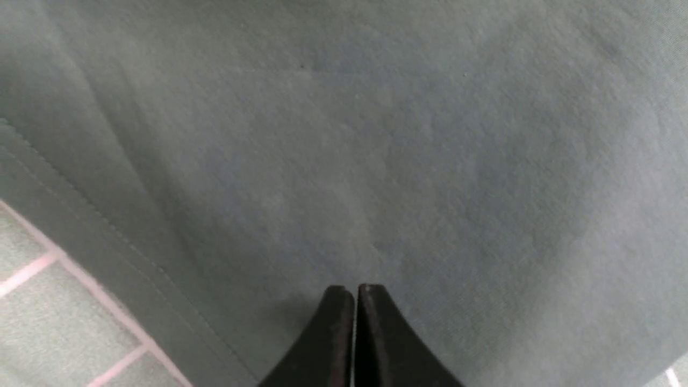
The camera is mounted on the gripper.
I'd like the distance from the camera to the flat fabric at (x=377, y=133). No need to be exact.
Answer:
Approx. 5 inches.
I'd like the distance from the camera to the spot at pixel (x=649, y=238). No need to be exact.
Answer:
Approx. 6 inches.
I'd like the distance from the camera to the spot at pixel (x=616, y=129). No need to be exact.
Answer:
Approx. 6 inches.
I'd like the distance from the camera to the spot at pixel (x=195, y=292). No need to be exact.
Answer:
Approx. 6 inches.
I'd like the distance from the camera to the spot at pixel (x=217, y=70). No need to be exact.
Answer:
Approx. 5 inches.
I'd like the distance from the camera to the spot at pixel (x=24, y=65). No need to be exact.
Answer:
Approx. 5 inches.
